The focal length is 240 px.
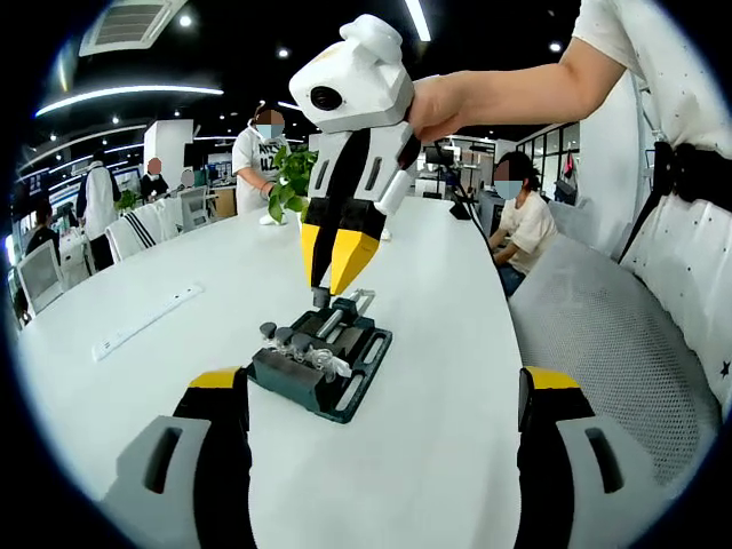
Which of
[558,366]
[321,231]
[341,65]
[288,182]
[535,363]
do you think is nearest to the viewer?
[341,65]

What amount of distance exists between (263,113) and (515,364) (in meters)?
1.780

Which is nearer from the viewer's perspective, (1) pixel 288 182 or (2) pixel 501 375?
(2) pixel 501 375

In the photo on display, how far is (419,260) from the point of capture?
1.944 feet

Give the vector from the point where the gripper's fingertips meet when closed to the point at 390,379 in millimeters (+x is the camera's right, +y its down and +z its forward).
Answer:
(11, 65, 135)

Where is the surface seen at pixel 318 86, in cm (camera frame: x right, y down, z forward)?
(-3.8, -11.6, 11.8)

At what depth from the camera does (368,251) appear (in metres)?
0.166

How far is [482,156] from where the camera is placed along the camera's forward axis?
4.728 meters

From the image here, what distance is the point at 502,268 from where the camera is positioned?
3.725ft

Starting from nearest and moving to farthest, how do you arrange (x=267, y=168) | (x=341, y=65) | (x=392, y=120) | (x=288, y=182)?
(x=341, y=65) < (x=392, y=120) < (x=288, y=182) < (x=267, y=168)

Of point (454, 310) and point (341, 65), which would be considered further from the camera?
point (454, 310)

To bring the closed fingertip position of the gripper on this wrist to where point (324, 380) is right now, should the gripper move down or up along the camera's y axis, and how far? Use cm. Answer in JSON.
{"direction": "down", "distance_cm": 4.3}

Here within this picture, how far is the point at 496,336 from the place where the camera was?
0.318 meters

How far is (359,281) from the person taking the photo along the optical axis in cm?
47.2

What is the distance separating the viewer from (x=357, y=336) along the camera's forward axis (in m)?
0.281

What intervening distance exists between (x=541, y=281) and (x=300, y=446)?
403 mm

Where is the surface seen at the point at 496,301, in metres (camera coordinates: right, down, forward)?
(0.223, 0.061, 0.412)

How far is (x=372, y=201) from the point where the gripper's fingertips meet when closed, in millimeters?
110

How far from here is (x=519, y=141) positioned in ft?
15.090

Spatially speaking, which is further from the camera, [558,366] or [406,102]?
[558,366]

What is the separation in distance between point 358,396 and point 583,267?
1.124ft

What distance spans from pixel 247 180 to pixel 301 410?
55.51 inches

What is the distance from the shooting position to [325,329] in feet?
0.887

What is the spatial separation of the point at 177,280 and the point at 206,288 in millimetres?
123

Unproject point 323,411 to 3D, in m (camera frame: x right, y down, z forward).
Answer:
(-0.052, 0.136, 0.198)

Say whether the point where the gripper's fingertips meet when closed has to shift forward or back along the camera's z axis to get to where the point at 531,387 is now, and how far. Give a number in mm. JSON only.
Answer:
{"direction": "back", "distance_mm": 32}

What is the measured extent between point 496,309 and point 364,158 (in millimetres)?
344
